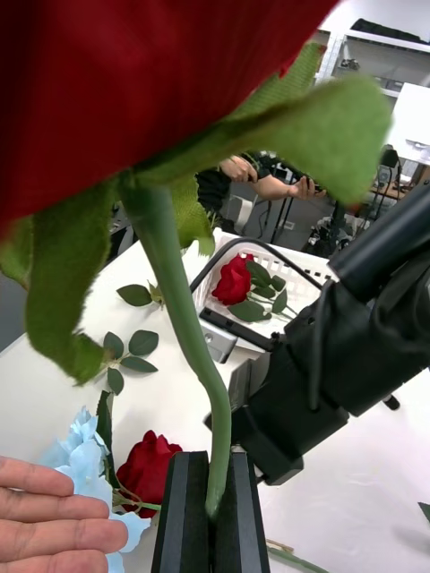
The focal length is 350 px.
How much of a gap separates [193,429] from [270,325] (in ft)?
0.97

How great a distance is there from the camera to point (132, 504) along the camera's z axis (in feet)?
1.17

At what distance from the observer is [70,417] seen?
466mm

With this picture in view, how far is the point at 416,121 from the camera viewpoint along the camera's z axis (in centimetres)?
189.5

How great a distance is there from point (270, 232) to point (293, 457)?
310.8 cm

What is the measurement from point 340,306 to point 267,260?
596mm

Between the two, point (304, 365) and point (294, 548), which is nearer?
point (304, 365)

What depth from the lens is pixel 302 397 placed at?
0.24 meters

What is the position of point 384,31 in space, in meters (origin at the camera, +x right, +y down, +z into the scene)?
(1.750, -2.609, 3.546)

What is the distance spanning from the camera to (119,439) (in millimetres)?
454

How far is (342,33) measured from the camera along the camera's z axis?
11.927 feet

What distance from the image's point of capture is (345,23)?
3.62 m

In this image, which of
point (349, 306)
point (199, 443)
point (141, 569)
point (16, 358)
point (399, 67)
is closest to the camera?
point (349, 306)

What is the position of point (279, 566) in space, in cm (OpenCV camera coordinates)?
(7.0, 29.6, 36.7)

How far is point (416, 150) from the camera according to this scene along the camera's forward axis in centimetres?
197.1

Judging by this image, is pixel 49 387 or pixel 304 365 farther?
pixel 49 387

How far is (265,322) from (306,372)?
486mm
